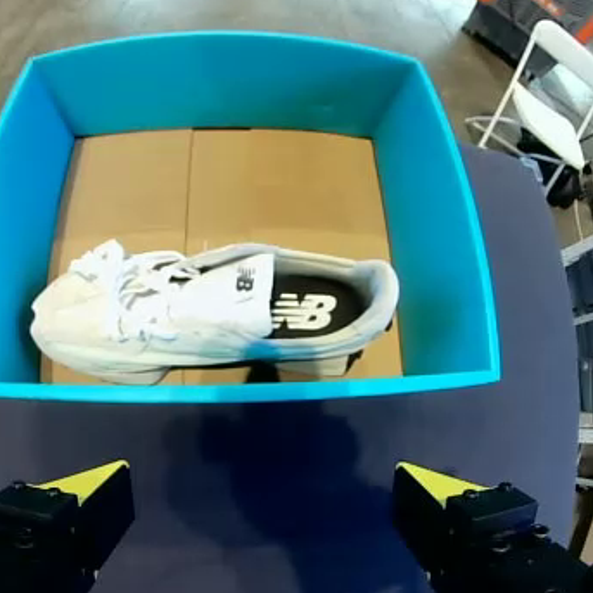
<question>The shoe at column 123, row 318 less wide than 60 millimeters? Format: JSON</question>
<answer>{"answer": false}</answer>
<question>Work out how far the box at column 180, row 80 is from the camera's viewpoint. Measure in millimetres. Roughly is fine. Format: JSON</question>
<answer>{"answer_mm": 281}</answer>
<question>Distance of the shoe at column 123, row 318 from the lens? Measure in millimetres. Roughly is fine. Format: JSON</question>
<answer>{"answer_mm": 235}</answer>
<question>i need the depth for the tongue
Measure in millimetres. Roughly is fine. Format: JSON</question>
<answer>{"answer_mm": 217}</answer>
